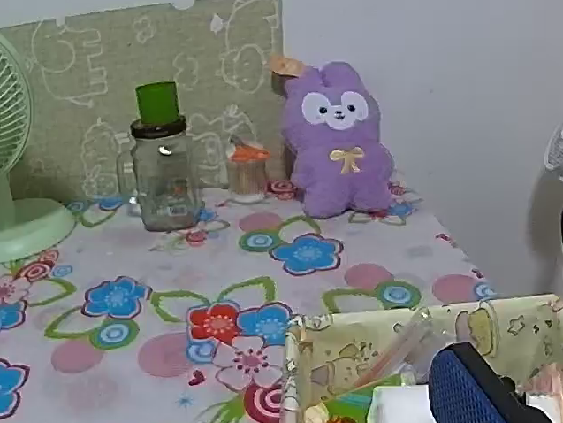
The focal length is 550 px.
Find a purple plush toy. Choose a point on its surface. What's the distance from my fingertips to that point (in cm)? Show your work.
Where the fingertips would meet: pixel (207, 342), depth ≈ 12.9 cm
Purple plush toy: pixel (331, 118), depth ≈ 68.8 cm
Forward = object depth - fingertip depth = 68.8 - 12.9 = 55.9 cm
Right of the fingertips ≈ 16.6 cm
Down from the fingertips ≈ -13.2 cm
Total distance = √(forward² + right² + down²) = √(55.9² + 16.6² + (-13.2)²) = 59.8 cm
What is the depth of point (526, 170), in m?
0.818
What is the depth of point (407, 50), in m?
0.751
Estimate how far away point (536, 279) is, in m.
0.898
